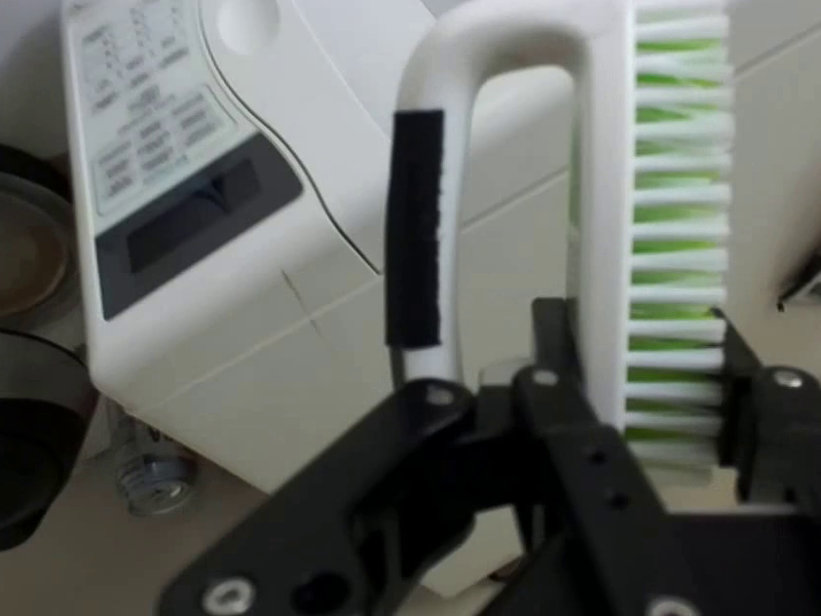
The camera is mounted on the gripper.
Prompt: Suppose the image is a map with north at the top. Is the handle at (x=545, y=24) north of the black strip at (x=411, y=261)?
A: no
B: yes
Response: B

Prompt: Approaching the black strip to sweep it over to the handle: come at it from the right or left, in camera terms?
A: right
B: left
Response: B

Prompt: Which of the handle or the black strip has the larger y coordinate if y increases upward in the image?
A: the handle
B: the black strip
Response: A

Prompt: Trimming one side off the image so that the handle is cut out, which side goes, the right or left?
A: left
B: right
Response: B

